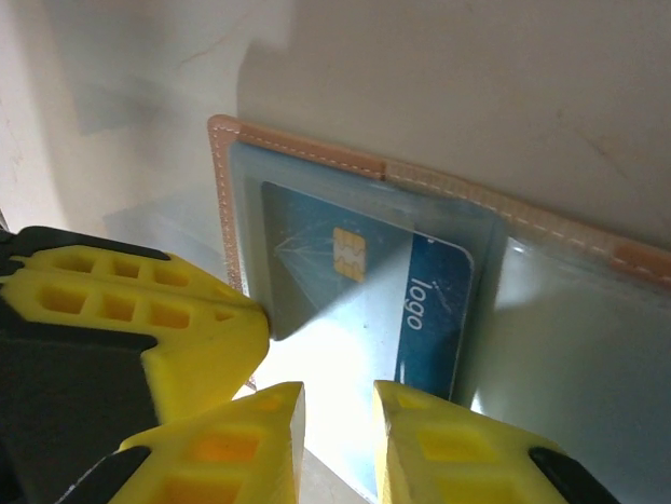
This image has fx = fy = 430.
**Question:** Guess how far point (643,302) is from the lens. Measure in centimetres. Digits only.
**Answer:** 6.5

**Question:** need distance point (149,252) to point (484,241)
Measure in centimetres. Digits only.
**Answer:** 9.9

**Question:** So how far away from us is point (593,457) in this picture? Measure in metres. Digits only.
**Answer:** 0.080

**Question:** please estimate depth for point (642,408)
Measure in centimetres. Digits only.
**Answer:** 7.1

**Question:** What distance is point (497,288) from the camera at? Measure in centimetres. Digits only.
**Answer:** 8.0

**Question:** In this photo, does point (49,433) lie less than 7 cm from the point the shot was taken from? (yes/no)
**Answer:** No

